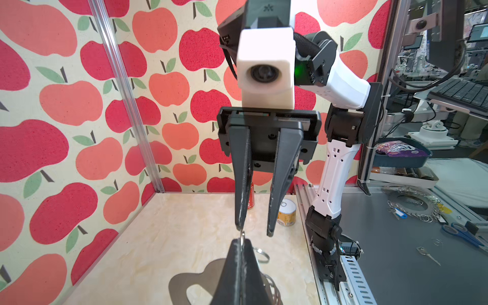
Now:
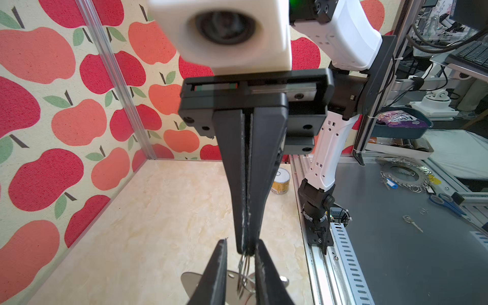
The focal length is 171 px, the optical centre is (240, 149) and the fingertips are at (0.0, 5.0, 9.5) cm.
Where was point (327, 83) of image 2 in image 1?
[317, 120]
